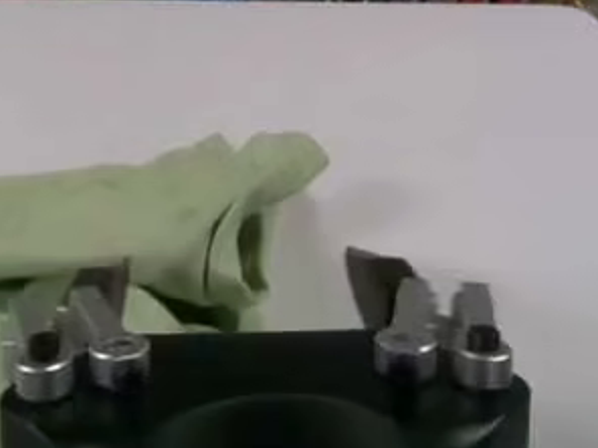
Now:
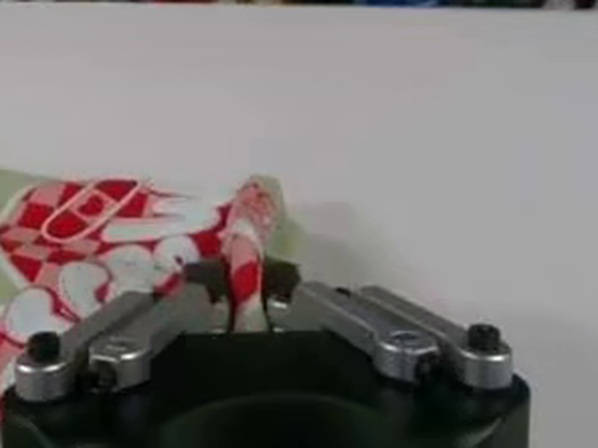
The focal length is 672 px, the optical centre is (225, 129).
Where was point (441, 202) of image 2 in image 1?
[111, 107]
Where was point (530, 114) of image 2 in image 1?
[185, 61]
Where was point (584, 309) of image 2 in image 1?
[167, 151]
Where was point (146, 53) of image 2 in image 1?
out of view
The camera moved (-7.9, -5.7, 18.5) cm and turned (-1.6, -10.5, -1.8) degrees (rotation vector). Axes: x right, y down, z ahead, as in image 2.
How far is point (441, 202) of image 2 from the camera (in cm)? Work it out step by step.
Same point in image 1: (111, 107)
Lens distortion: small
Without the rotation = (111, 107) rotated by (1.6, 10.5, 1.8) degrees = (236, 87)
Parallax in x = 236 - 441 = -205 px
Pixels from centre = 236 - 225 = 11 px
Depth = (focal length * move right - pixels from centre * move ahead) / parallax = (672 * (-7.9) - 11 * 18.5) / (-205) = (-5308.8 - 203.5) / (-205) = -5512.3 / (-205) = 26.9 cm
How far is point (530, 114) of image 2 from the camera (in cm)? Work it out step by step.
Same point in image 1: (185, 61)
Lens distortion: small
Without the rotation = (185, 61) rotated by (1.6, 10.5, 1.8) degrees = (311, 42)
Parallax in x = 311 - 530 = -219 px
Pixels from centre = 311 - 225 = 86 px
Depth = (focal length * move right - pixels from centre * move ahead) / parallax = (672 * (-7.9) - 86 * 18.5) / (-219) = (-5308.8 - 1591) / (-219) = -6899.8 / (-219) = 31.5 cm
